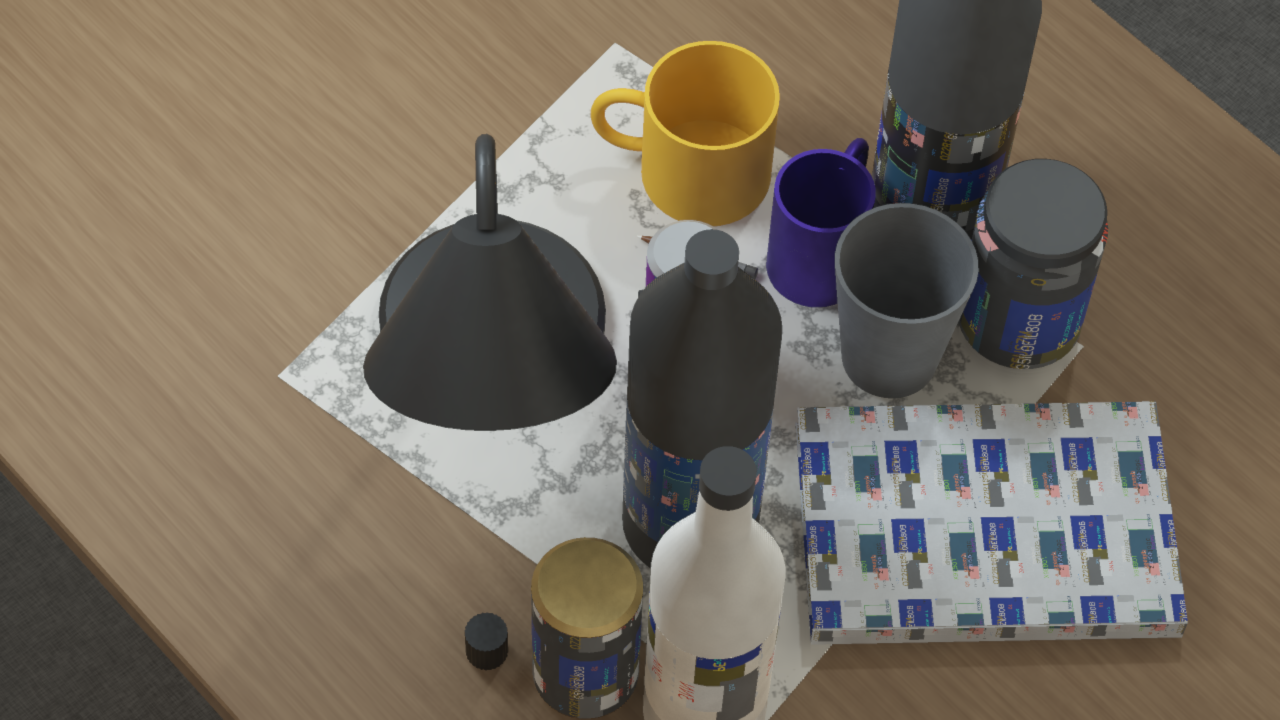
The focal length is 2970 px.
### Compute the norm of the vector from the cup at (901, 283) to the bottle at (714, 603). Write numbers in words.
thirty-eight centimetres

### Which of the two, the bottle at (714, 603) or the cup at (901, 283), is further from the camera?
the cup

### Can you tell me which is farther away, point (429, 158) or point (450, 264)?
point (429, 158)

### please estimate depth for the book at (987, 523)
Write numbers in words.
one hundred eighty-eight centimetres

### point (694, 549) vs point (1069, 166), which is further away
point (1069, 166)

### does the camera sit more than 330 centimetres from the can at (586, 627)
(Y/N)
N

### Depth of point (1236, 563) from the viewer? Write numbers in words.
one hundred ninety centimetres

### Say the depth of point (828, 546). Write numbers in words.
one hundred eighty-seven centimetres

